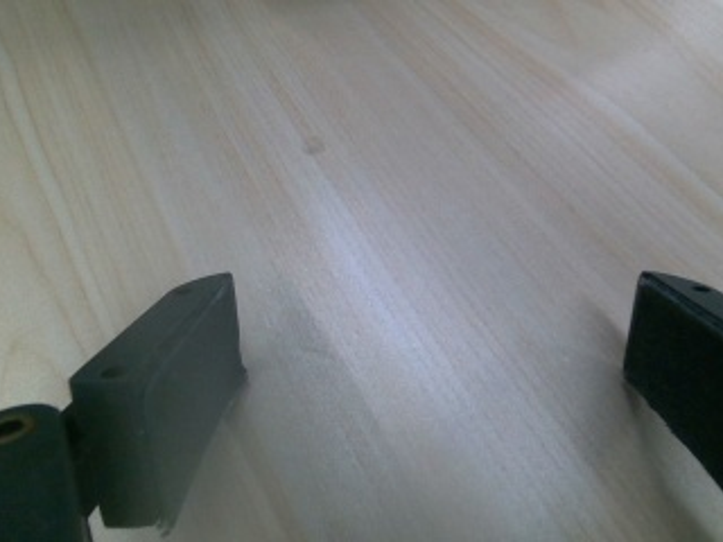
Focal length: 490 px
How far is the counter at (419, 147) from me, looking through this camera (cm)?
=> 13.0 centimetres.
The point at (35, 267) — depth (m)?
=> 0.119 metres.
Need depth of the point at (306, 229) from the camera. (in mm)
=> 119 millimetres.
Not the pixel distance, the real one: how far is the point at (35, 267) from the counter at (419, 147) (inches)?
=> 3.9 inches.
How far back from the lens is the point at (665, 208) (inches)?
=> 4.6 inches.
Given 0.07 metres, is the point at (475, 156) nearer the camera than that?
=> No.
